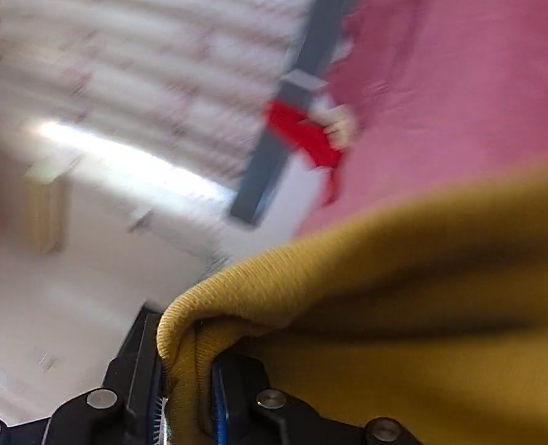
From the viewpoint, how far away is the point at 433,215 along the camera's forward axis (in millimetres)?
99

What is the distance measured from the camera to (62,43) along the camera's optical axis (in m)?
1.83

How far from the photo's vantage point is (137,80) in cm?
191.4

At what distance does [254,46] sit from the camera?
172.4 cm

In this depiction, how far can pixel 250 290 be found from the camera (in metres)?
0.09

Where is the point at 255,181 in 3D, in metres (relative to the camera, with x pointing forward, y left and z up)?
(2.083, 0.102, 0.227)

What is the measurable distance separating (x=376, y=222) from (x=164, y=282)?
2.83m

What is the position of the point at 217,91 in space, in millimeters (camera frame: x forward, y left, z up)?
(1878, 274, 686)

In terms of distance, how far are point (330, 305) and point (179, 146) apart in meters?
2.10

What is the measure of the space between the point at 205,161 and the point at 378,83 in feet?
3.58

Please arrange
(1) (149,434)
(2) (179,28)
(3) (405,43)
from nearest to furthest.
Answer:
(1) (149,434) < (3) (405,43) < (2) (179,28)

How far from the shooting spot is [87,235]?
2.72 meters

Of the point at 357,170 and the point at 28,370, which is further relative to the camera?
the point at 28,370

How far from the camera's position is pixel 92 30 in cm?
177.6

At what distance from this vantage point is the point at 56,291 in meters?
2.60

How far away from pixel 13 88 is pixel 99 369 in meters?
2.10

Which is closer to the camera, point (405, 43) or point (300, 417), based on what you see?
point (300, 417)

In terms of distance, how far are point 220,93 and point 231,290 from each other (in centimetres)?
193.5

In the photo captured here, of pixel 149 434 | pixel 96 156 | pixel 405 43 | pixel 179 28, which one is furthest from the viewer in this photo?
pixel 96 156

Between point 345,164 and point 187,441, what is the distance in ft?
5.33

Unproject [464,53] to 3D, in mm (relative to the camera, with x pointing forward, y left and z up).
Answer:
(771, -488, 398)

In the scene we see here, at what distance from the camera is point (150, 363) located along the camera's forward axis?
0.267 ft

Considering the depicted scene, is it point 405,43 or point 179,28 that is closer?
point 405,43
